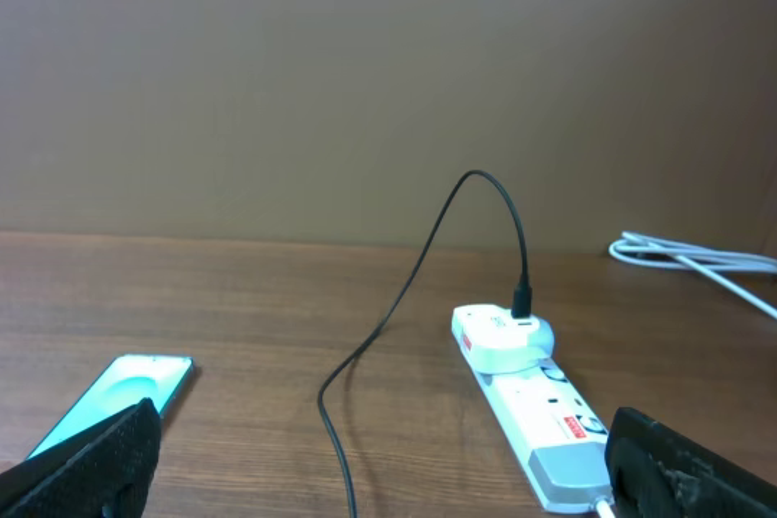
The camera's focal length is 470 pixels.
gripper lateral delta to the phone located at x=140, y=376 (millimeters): 196 left
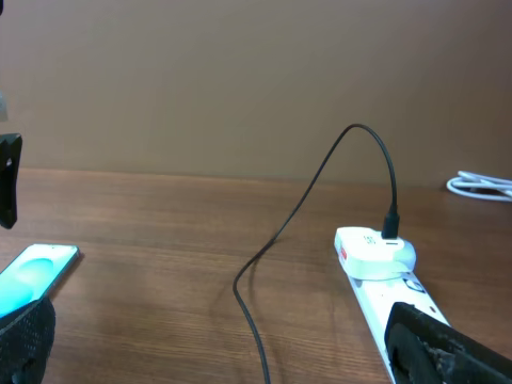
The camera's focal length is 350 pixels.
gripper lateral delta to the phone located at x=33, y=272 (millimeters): 213 left
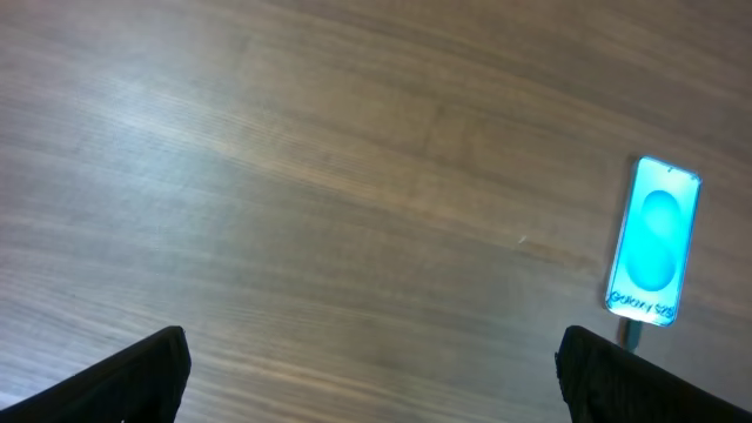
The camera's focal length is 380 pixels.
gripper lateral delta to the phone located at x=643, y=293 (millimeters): 242 right
